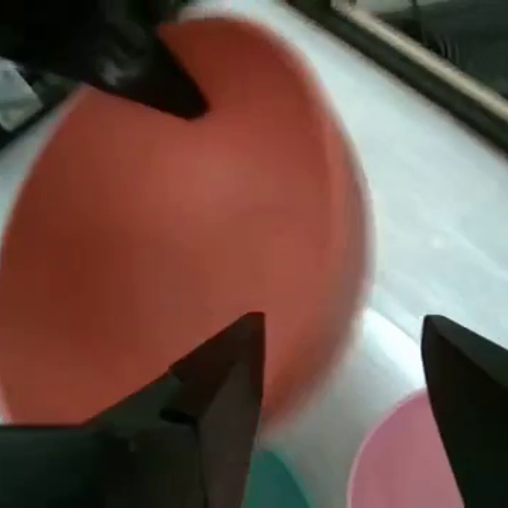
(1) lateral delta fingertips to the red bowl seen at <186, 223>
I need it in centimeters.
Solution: Left by 6.9 centimetres
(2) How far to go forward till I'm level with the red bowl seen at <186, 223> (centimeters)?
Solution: 13.3 centimetres
